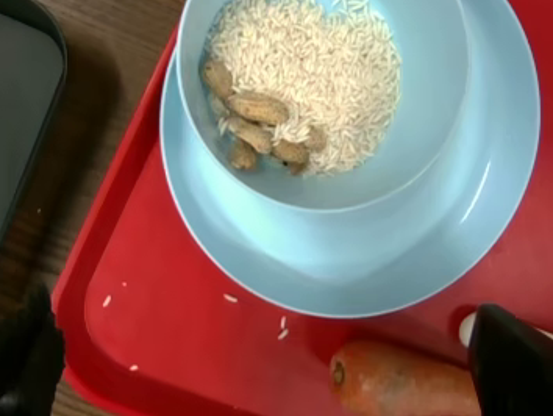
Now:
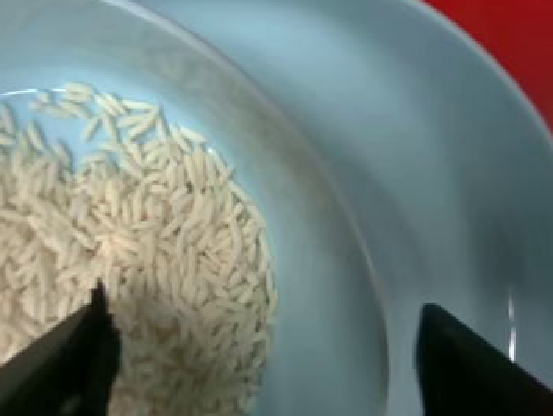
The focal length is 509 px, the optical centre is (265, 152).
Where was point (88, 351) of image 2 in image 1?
on the gripper
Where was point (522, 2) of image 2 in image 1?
[533, 5]
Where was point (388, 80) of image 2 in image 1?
[471, 21]
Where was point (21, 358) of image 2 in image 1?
on the gripper
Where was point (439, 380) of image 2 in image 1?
on the gripper
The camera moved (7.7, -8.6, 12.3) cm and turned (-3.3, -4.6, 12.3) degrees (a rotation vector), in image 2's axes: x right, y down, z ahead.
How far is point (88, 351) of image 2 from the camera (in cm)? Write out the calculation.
Same point in image 1: it moves with the camera, so can't triangulate
Depth by eye: about 8.2 cm
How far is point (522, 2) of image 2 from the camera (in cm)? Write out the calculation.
Same point in image 1: (533, 5)
Lens distortion: small
Corrected for the turn = (533, 5) rotated by (3.3, 4.6, -12.3) degrees = (550, -97)
Disparity in y = -97 - 2 = -99 px
Pixels from centre = -97 - 152 = -249 px
Depth = (focal length * move down - pixels from centre * move ahead) / disparity = (509 * (-8.6) - (-249) * 12.3) / (-99) = (-4377.4 - (-3062.7)) / (-99) = -1314.7 / (-99) = 13.3 cm
